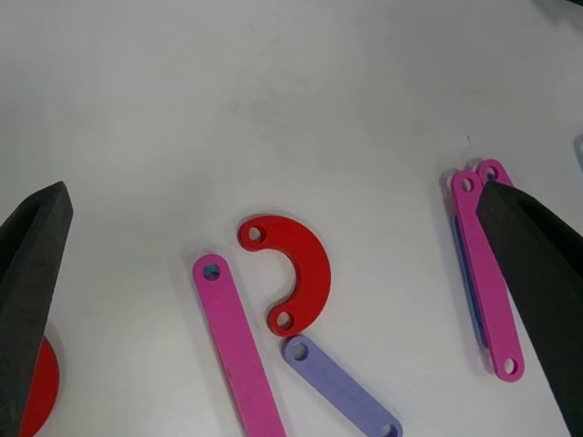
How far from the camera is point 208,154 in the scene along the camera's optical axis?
29.8cm

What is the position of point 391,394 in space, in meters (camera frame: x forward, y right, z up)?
(0.313, 0.058, -0.102)

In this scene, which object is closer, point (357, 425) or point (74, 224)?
point (74, 224)

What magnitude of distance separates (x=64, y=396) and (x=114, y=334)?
39mm

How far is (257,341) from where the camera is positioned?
11.53 inches

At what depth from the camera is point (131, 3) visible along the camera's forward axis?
0.973 ft

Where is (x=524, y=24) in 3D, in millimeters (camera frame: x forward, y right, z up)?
(382, 161, 135)

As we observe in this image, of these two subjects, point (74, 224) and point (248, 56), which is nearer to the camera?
point (74, 224)

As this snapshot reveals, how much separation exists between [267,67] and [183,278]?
0.445 feet

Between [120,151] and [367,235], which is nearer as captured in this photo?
[120,151]

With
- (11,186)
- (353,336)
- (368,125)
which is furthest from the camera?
(368,125)

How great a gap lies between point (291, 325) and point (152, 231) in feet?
0.306

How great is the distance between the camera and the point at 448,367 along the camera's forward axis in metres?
0.327

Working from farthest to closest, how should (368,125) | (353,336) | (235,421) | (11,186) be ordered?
(368,125), (353,336), (235,421), (11,186)

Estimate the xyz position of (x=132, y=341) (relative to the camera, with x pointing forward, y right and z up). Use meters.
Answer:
(0.271, -0.084, -0.065)

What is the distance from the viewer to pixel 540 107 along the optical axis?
37.6cm

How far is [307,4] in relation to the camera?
33.2cm

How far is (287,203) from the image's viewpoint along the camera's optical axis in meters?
0.309

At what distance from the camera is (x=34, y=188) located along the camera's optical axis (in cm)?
26.5

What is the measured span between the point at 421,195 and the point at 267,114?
0.108 metres

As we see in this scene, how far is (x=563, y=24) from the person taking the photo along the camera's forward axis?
39.3 cm

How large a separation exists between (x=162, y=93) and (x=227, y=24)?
0.060 meters

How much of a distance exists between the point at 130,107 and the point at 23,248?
0.212 meters
